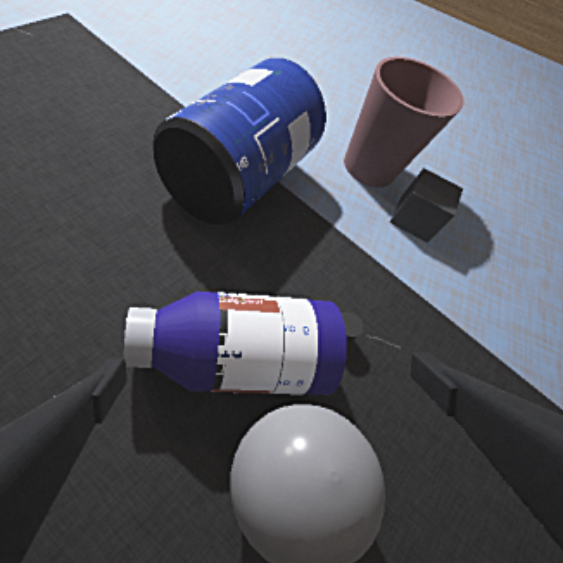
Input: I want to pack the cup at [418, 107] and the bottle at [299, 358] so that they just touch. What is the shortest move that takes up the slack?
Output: 5.7 in.
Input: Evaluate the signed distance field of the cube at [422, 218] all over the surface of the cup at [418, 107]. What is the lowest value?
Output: 0.4 in.
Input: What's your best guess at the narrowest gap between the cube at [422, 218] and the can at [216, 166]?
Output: 3.1 in.
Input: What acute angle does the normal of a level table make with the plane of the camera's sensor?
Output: 55 deg.
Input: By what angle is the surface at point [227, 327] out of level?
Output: 6 deg.
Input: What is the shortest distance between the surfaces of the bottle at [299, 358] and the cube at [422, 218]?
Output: 4.9 in.
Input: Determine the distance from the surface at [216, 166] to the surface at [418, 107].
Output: 7.6 in.
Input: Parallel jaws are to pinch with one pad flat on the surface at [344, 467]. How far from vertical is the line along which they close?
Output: 10 deg.
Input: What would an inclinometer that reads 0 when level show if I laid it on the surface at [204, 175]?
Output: 90 deg.
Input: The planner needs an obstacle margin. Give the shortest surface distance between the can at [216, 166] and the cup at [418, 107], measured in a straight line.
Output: 1.3 in.
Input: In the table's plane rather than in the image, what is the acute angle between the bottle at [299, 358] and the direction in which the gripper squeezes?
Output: 0 deg.
